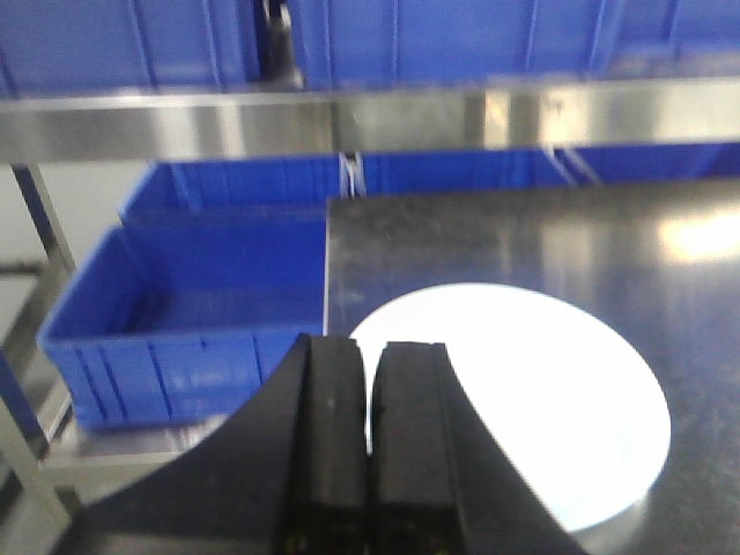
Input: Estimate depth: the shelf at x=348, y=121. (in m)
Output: About 0.534 meters.
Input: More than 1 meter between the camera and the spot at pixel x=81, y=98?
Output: No
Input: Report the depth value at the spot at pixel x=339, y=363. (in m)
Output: Close to 0.107 meters.
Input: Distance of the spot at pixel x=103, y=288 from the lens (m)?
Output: About 0.971 meters from the camera.
